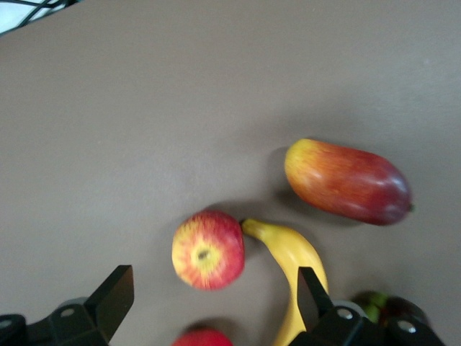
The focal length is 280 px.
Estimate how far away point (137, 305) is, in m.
0.314
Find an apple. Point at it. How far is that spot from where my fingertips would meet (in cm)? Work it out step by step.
Where the fingertips would meet: at (215, 281), depth ≈ 16.4 cm
Apple: at (209, 249), depth ≈ 24.3 cm
Forward = object depth - fingertip depth = 24.3 - 16.4 = 7.9 cm
Right of the fingertips ≈ -1.0 cm
Down from the fingertips ≈ 0.1 cm
Distance = √(forward² + right² + down²) = √(7.9² + (-1.0)² + 0.1²) = 8.0 cm
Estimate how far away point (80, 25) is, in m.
0.300
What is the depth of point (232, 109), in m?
0.295
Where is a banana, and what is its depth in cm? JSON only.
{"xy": [293, 252], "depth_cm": 26.8}
